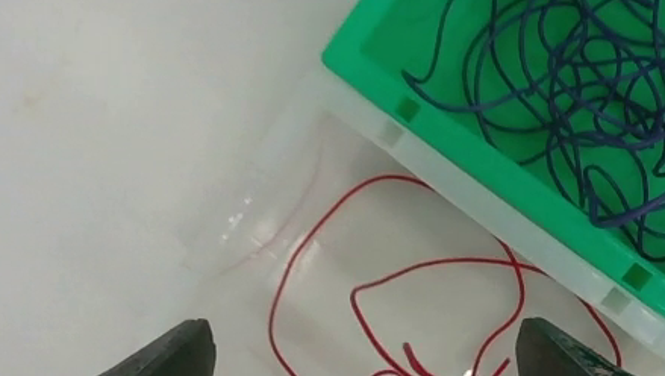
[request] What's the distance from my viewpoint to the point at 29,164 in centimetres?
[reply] 34.4 cm
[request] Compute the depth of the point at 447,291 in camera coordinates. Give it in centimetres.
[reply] 28.4 cm
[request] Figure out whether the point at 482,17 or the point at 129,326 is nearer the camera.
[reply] The point at 482,17
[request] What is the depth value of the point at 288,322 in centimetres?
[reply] 30.2 cm
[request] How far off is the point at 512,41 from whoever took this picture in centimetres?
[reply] 27.6 cm
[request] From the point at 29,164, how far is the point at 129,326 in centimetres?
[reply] 9.8 cm
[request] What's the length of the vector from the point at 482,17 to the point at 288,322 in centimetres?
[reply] 15.9 cm
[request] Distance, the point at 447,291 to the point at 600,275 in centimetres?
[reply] 9.5 cm
